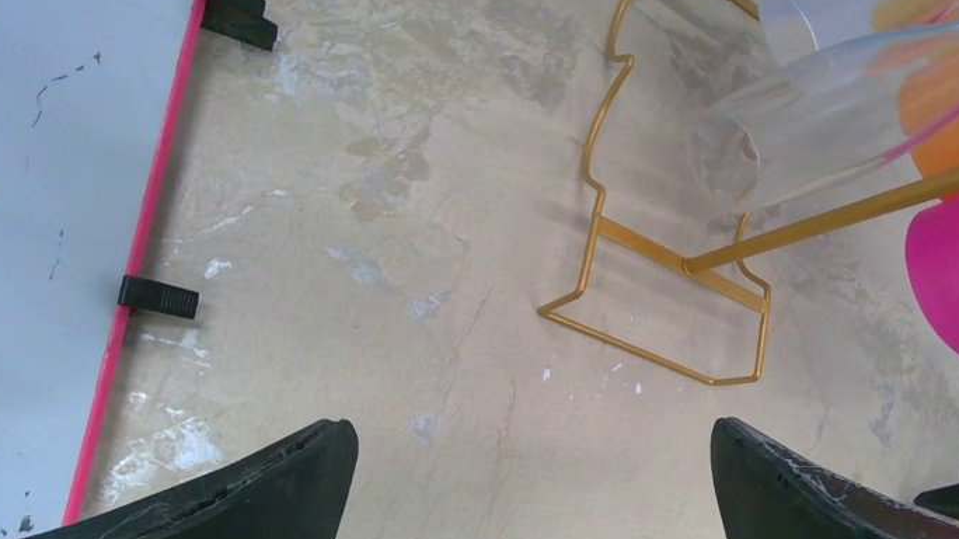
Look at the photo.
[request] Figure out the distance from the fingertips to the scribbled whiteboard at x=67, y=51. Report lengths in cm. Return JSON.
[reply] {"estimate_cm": 23.2}
